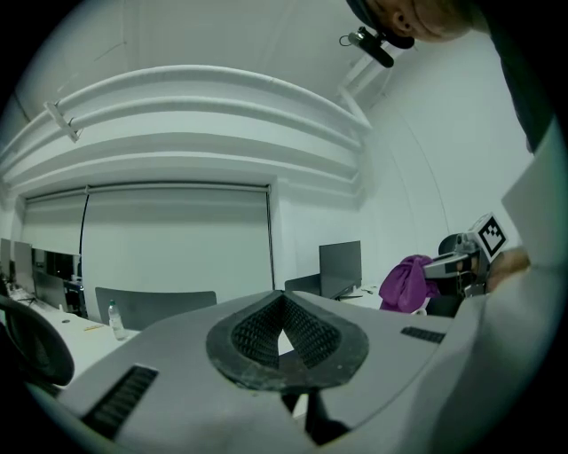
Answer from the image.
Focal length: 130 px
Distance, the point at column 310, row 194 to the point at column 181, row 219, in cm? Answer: around 108.4cm
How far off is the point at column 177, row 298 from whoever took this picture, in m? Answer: around 0.554m
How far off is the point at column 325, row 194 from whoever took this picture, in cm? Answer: around 126.1cm
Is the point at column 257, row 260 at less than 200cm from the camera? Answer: yes
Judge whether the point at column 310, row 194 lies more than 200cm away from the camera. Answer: no
